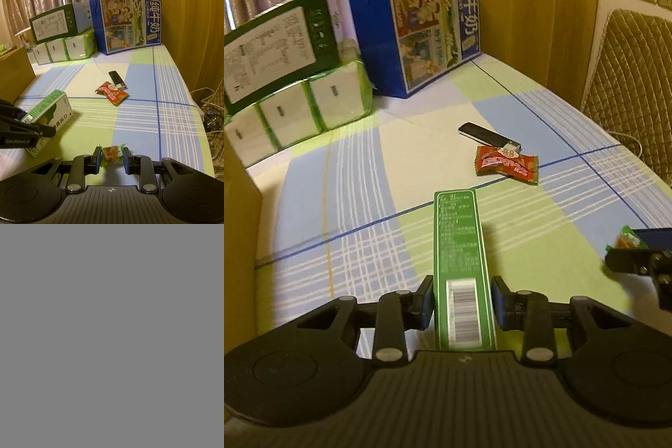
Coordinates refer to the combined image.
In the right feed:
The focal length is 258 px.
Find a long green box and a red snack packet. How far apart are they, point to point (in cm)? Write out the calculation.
Long green box: at (460, 255), depth ≈ 14.1 cm
Red snack packet: at (506, 163), depth ≈ 25.5 cm
Difference in the image plane ≈ 8.7 cm
Depth difference = 25.5 − 14.1 = 11.4 cm
Total distance = √(difference in the image plane² + depth difference²) = √(8.7² + 11.4²) = 14.3 cm
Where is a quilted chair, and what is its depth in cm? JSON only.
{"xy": [658, 79], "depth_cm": 46.9}
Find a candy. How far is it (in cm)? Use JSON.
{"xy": [626, 239], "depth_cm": 17.5}
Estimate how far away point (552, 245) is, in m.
0.21
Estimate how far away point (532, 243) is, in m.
0.21
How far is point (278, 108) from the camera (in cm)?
28.1
